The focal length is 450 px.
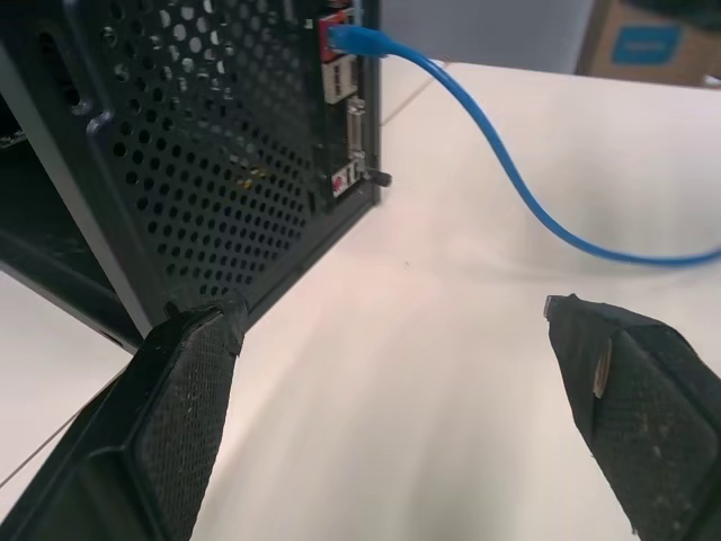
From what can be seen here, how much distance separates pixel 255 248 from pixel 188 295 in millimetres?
43

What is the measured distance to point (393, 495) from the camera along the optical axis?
0.179 m

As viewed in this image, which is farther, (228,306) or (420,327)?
(420,327)

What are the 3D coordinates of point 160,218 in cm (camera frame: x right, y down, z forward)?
(-7.6, -2.1, 16.6)

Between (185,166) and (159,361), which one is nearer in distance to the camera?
(159,361)

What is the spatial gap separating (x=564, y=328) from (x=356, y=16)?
0.674 feet

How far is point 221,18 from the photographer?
0.160 meters

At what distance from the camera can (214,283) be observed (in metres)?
0.204

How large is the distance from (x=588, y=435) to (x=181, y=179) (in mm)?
156

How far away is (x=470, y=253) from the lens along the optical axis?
0.930 ft

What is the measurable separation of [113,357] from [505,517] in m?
0.206

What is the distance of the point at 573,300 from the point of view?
3.65 inches

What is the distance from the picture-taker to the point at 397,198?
1.091ft

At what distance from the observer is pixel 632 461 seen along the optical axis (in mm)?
70

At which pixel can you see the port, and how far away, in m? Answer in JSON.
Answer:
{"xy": [329, 38], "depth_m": 0.217}

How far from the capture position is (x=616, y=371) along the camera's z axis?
73 millimetres

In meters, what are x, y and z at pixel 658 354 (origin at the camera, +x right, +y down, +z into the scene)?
(0.045, 0.012, 0.067)

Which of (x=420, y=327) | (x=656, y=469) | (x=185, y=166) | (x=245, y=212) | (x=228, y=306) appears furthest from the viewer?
(x=420, y=327)
